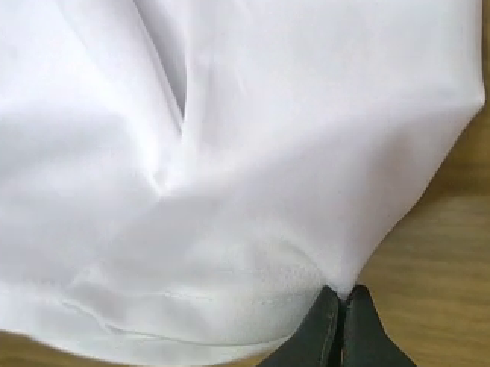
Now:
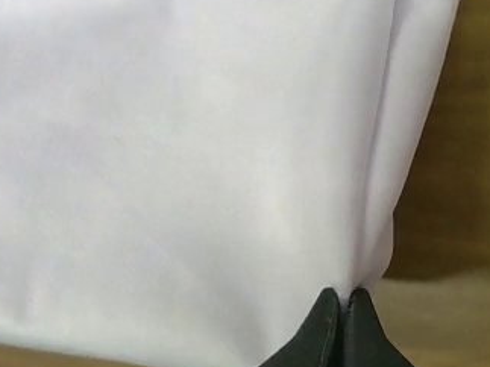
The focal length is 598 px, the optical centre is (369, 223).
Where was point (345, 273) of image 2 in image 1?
moved
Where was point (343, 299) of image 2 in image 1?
on the gripper
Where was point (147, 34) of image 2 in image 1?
out of view
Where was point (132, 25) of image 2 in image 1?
out of view
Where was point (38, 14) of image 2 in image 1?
out of view
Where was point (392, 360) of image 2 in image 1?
on the gripper
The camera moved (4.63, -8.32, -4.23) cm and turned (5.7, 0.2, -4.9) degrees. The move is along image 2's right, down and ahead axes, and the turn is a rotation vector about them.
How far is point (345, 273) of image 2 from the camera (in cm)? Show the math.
Match in image 1: it moved, so can't triangulate
Depth ≈ 15.7 cm
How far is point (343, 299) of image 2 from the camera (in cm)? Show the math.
Match in image 1: it moves with the camera, so can't triangulate
Depth ≈ 14.3 cm
